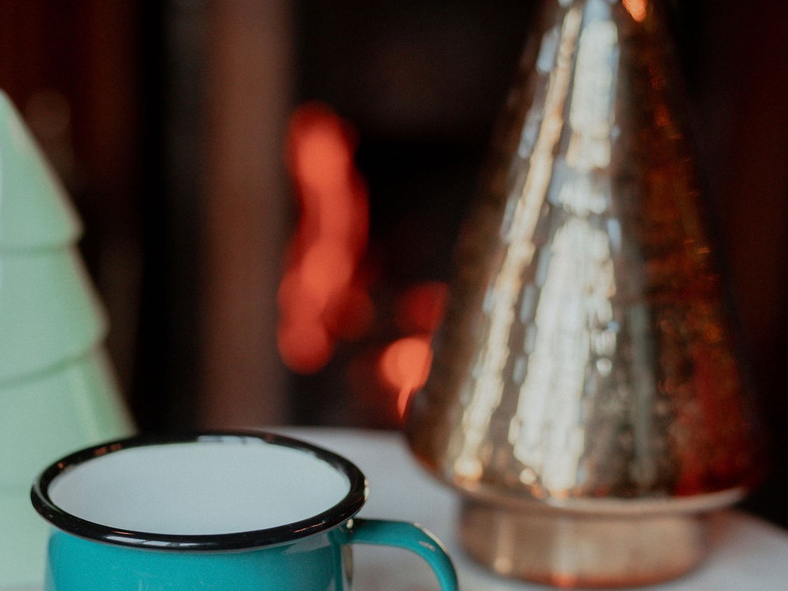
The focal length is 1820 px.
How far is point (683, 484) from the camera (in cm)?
54.8
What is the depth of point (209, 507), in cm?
52.7
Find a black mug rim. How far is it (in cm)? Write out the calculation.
Position in the image: (200, 539)
Opposite edges: (31, 498), (367, 495)
Size in pixels = √((367 - 31)² + (498 - 495)²) = 336 px
True size ≈ 8.4 cm
Distance from the camera = focal length × true size / size in pixels = 1820 × 8.4 / 336 = 45.5 cm
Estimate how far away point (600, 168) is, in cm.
55.4
